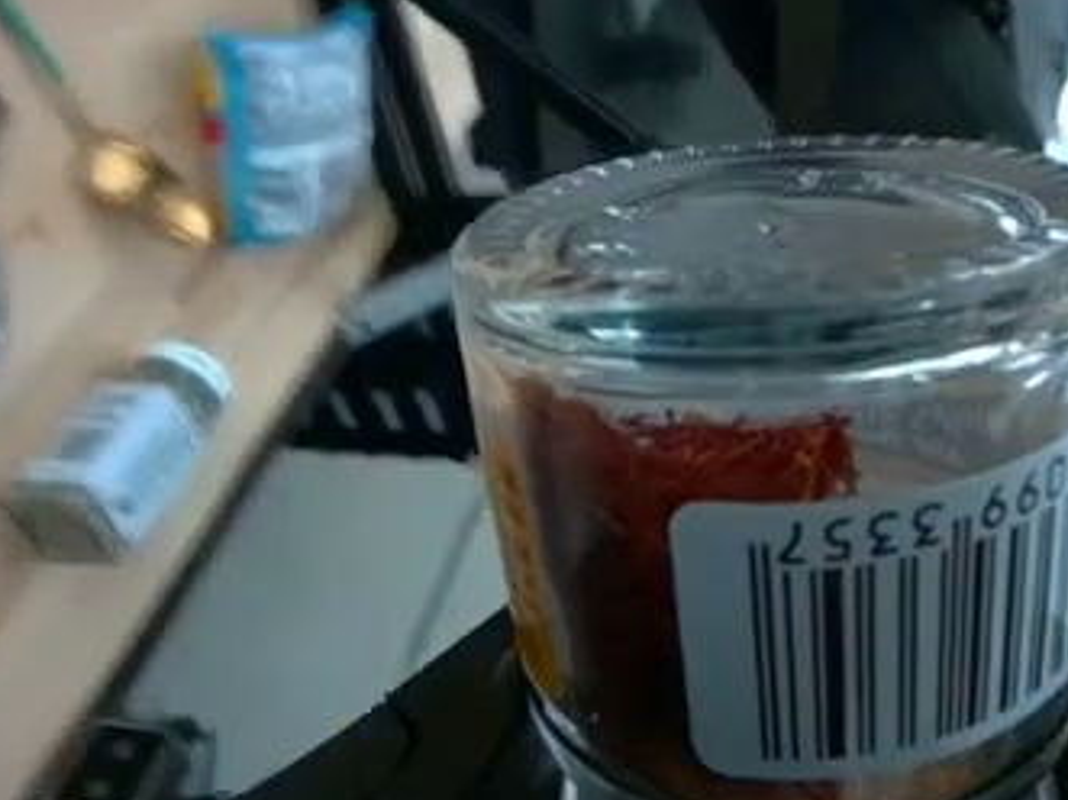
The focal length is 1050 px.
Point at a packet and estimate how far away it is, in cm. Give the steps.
Pixel: (288, 79)
Opposite edges: (280, 37), (317, 230)
Span in the image = sqrt((317 - 280)**2 + (230 - 37)**2) = 197 px
True span ~ 10.5 cm
Depth = focal length * true span / span in the image = 1050 * 10.5 / 197 = 56.0 cm
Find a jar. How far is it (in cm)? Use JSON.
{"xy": [785, 324], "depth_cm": 5.6}
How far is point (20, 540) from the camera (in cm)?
44.8
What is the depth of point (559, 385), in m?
0.059
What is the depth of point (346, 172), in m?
0.620
